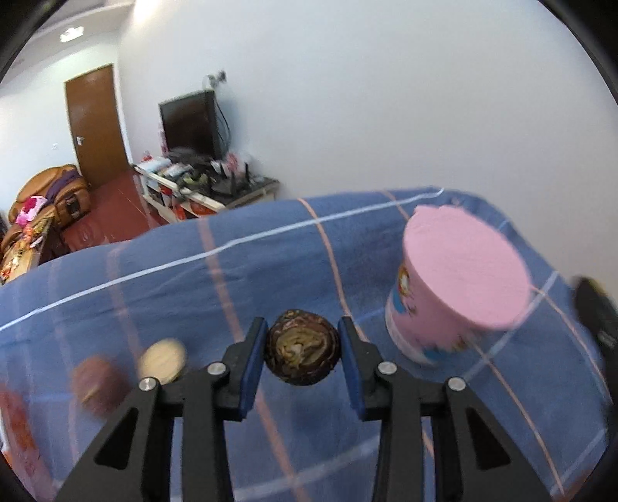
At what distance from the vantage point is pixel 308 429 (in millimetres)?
123

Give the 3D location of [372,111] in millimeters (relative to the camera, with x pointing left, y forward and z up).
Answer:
(-255, 708, 559)

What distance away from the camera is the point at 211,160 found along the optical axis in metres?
1.236

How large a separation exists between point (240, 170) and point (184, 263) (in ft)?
3.551

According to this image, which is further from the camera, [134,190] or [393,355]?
[134,190]

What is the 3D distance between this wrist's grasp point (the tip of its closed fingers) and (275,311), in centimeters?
5.4

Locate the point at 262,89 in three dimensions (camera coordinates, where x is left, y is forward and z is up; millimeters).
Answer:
(195, 918, 858)

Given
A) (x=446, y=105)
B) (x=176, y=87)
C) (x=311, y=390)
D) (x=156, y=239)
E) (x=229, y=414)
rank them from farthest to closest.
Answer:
(x=176, y=87) > (x=446, y=105) > (x=156, y=239) > (x=311, y=390) > (x=229, y=414)

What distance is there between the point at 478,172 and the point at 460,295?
0.761m

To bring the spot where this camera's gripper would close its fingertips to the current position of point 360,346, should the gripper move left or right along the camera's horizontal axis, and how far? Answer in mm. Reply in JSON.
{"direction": "right", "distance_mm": 24}

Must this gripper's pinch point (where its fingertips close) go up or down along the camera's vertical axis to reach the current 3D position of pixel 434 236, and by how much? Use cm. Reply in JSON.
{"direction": "up", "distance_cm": 5.3}

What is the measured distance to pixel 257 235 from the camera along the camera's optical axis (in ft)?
0.593

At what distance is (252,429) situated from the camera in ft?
0.402

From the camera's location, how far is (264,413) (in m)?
0.131

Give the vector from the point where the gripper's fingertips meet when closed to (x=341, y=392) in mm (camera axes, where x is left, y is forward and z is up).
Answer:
(-27, 13, -52)

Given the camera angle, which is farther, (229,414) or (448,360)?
(448,360)

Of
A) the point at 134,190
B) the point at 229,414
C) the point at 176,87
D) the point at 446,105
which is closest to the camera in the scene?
the point at 229,414

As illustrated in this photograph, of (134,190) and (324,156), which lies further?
(134,190)

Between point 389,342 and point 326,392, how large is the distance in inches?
2.50

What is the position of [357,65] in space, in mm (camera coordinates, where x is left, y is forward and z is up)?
(-199, 618, 724)

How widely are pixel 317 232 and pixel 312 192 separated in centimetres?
97.5

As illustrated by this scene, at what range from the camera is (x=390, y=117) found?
0.679 meters

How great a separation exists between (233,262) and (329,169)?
0.920 m

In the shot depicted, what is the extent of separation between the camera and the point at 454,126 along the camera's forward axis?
1.809 ft

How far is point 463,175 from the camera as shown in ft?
2.043

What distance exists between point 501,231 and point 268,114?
1137 mm

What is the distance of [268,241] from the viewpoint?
0.181 metres
